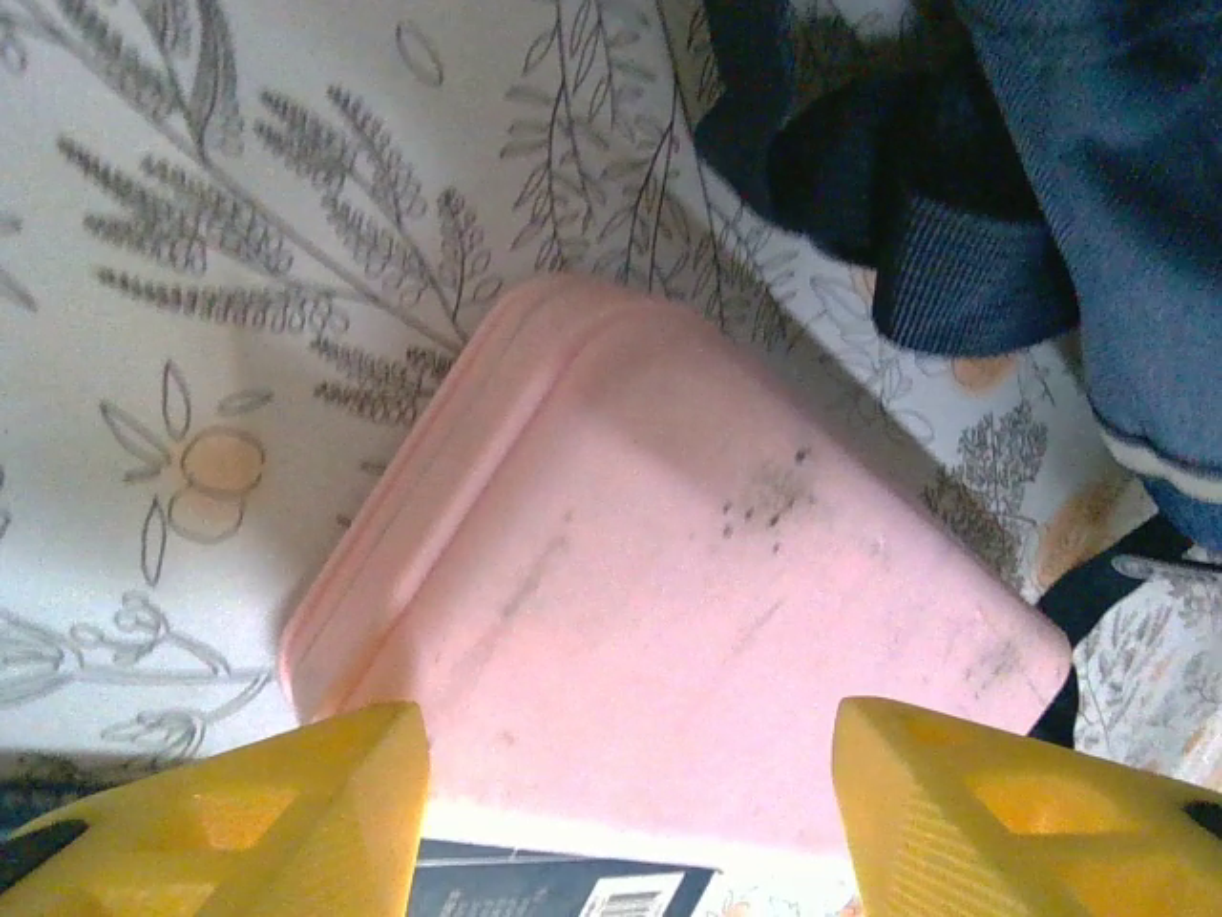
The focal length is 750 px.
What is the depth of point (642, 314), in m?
0.099
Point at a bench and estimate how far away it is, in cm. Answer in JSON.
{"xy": [151, 287], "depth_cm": 9.2}
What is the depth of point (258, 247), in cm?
9.6
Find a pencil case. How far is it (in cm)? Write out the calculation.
Location: (669, 593)
Endpoints: (565, 821), (824, 424)
Size in pixels = sqrt((824 - 565)^2 + (821 - 424)^2) = 474 px
Physical size: about 7.8 cm
Distance = focal length * physical size / size in pixels = 750 * 7.8 / 474 = 12.3 cm
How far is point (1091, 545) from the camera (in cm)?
25.5
